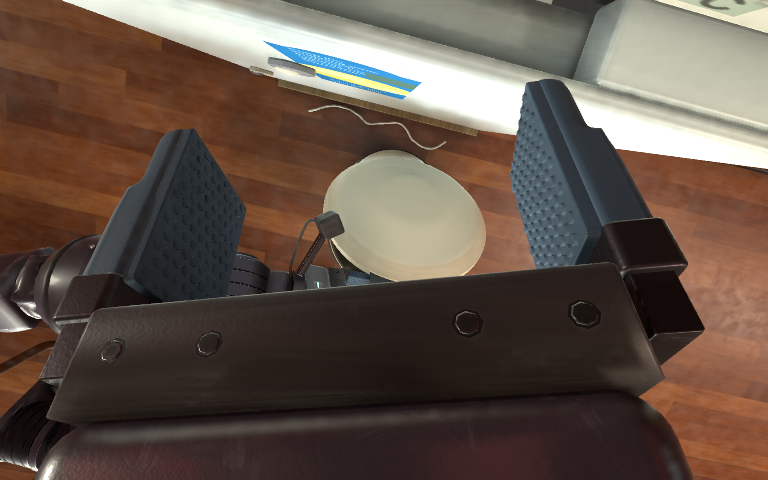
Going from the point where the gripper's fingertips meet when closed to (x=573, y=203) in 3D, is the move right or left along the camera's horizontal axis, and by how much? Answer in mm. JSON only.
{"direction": "right", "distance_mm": 46}

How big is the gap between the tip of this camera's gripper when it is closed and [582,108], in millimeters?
127

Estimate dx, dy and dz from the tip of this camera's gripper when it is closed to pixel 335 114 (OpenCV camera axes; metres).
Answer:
(-0.115, -0.286, 0.869)

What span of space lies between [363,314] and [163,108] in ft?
3.691

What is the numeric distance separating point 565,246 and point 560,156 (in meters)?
0.020

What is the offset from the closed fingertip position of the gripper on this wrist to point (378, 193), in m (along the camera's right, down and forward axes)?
(-0.002, -0.039, 0.445)

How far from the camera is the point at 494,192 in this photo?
3.466 feet

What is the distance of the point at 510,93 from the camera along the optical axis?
0.200 metres

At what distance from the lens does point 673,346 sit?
0.070 meters

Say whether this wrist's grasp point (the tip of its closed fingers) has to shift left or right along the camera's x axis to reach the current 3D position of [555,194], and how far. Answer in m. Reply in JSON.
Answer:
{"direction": "right", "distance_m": 0.046}

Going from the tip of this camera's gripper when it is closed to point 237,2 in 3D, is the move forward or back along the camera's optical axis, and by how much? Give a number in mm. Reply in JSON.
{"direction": "forward", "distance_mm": 49}

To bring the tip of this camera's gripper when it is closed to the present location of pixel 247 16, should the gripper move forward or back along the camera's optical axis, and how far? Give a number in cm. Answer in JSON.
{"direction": "forward", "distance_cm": 5.2}

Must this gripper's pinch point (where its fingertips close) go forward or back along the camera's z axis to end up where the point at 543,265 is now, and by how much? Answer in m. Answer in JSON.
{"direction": "back", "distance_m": 0.020}

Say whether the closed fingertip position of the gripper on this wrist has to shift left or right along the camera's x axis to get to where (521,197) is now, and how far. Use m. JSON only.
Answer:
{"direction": "right", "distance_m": 0.049}

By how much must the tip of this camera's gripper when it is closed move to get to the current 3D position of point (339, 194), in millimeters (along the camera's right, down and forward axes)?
(-58, -38, 448)

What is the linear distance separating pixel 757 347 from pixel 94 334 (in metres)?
1.654

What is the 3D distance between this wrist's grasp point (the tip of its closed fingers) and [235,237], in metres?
0.053

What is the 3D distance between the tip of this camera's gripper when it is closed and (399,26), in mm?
116

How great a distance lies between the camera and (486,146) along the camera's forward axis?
1.021 m

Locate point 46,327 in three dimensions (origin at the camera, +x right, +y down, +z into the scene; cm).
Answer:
(-98.7, 25.6, 116.8)
